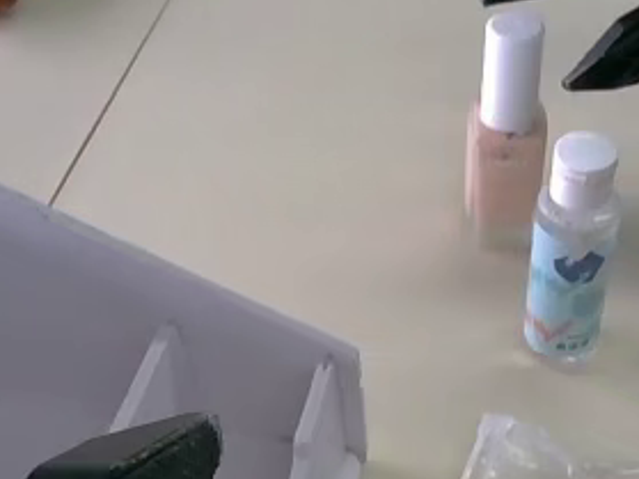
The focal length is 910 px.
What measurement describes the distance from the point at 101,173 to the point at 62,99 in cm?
7.7

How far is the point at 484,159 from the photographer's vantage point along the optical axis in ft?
1.33

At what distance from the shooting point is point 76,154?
1.677ft

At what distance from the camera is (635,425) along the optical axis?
1.116ft

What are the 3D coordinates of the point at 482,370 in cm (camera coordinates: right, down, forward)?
(6.8, 5.5, 37.3)

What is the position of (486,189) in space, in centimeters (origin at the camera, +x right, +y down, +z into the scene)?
(7.7, -2.3, 41.4)

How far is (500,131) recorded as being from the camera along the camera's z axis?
393 mm

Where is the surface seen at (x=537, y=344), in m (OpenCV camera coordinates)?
(0.092, 0.044, 0.371)

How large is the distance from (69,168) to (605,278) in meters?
0.29

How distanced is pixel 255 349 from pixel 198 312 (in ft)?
0.07

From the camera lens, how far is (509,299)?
40.3 centimetres

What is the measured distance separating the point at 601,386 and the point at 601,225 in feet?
0.25

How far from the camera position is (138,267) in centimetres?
28.1

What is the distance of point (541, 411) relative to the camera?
35.3 centimetres

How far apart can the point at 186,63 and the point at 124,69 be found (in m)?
0.04

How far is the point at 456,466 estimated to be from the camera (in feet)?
1.11

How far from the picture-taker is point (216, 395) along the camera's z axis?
1.037 ft
